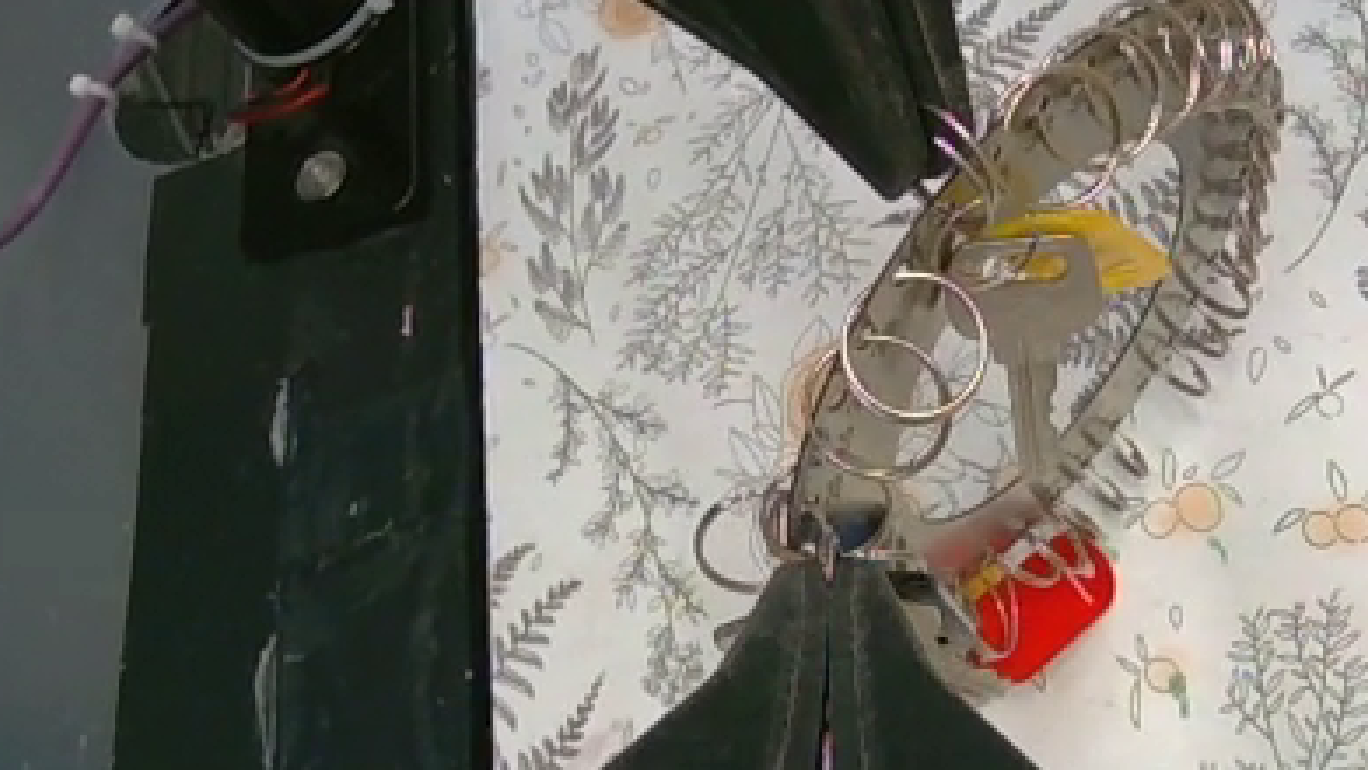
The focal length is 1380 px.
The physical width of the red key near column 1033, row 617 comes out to 2 centimeters.
